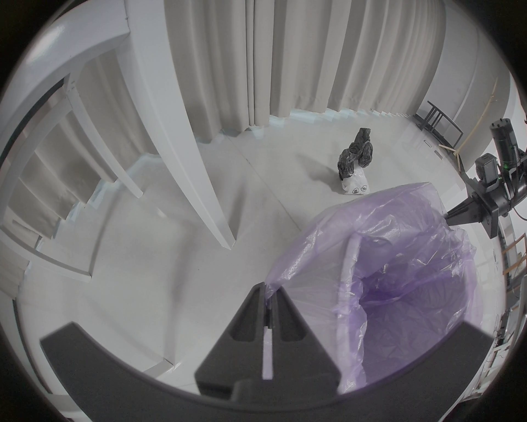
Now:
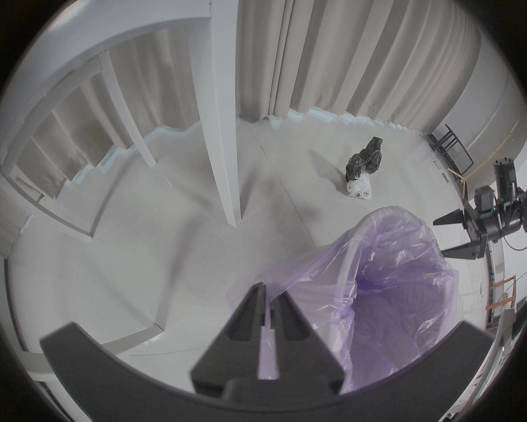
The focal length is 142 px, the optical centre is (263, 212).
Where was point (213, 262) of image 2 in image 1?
[213, 289]
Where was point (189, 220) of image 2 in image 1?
[182, 248]
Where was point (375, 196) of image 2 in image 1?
[372, 188]
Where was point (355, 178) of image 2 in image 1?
[349, 175]
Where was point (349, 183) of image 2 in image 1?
[343, 182]
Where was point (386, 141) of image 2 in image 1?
[373, 130]
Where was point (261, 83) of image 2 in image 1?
[236, 94]
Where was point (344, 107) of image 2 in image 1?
[324, 103]
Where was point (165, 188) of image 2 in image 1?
[155, 218]
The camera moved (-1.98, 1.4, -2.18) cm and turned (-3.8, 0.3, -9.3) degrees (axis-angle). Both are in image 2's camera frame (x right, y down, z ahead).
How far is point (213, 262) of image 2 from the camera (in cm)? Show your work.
Match in image 1: (213, 289)
Lens distortion: too large to triangulate
Depth by eye ≈ 30.4 cm
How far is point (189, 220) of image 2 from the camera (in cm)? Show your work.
Match in image 1: (182, 248)
Lens distortion: too large to triangulate
Depth by eye ≈ 33.8 cm
